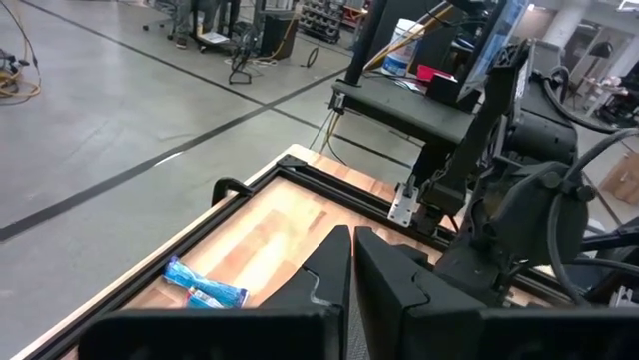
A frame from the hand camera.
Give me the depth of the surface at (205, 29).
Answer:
Around 149.9 inches.
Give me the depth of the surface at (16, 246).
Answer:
Around 53.3 inches.
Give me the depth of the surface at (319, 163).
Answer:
Around 34.4 inches.
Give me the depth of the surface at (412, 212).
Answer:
Around 30.3 inches.
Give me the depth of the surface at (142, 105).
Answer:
Around 100.9 inches.
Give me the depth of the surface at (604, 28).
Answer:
Around 147.1 inches.
